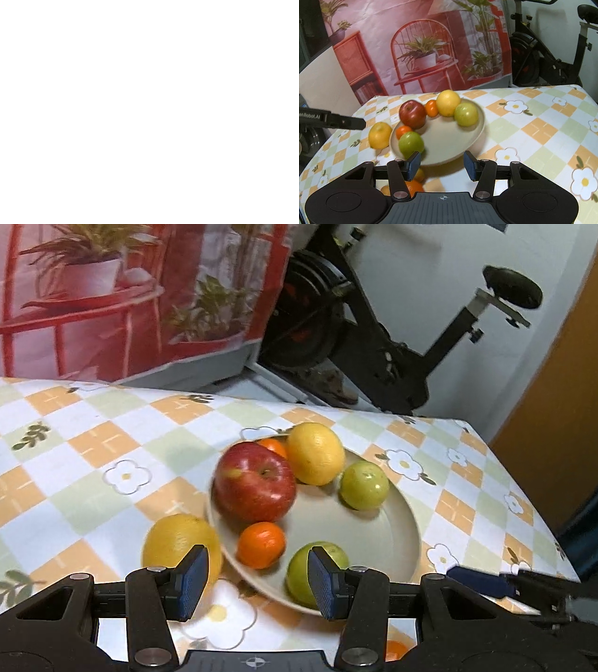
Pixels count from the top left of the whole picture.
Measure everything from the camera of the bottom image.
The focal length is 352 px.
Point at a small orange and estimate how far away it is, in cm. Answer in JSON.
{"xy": [262, 545], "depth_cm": 24.9}
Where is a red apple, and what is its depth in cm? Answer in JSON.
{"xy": [255, 482], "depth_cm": 25.9}
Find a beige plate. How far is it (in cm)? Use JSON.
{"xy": [399, 529], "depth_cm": 31.6}
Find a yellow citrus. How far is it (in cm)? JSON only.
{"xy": [314, 454], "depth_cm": 31.6}
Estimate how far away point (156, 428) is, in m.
0.36
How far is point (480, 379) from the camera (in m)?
1.16
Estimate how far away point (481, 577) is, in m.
0.22
